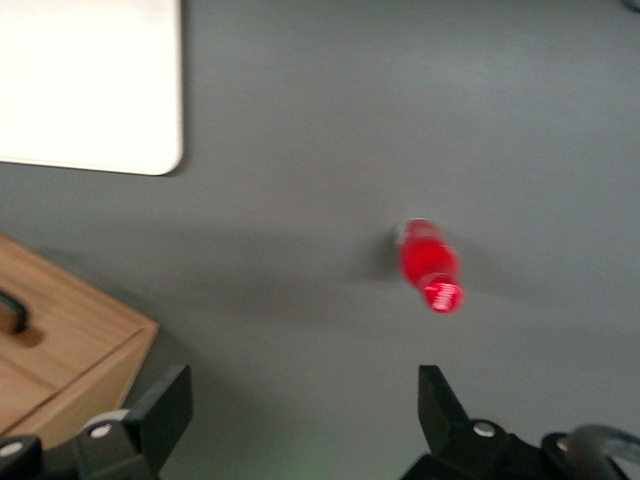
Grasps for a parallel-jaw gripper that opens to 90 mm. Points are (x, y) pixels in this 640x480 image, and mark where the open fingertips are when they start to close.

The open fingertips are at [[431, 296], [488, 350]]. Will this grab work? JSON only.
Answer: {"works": false, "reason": "finger_hits_object"}

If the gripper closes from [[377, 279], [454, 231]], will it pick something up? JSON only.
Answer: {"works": false, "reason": "misses"}

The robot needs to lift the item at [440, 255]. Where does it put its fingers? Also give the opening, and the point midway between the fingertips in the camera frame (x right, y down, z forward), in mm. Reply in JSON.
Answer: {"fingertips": [[398, 304], [474, 257]], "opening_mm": 75, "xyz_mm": [94, 35, 329]}

